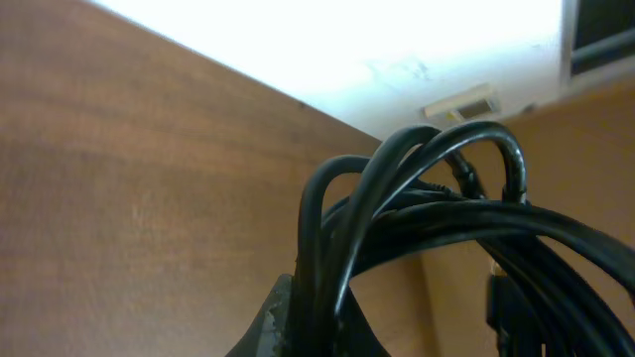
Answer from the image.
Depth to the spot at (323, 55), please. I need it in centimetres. 43.1 cm.
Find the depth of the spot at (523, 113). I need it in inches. 28.6 in.
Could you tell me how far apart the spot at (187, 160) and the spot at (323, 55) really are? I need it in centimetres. 22.6 cm.
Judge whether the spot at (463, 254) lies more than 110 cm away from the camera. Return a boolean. False
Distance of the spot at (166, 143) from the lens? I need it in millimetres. 327 mm.
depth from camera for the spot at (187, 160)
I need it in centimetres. 34.1 cm.
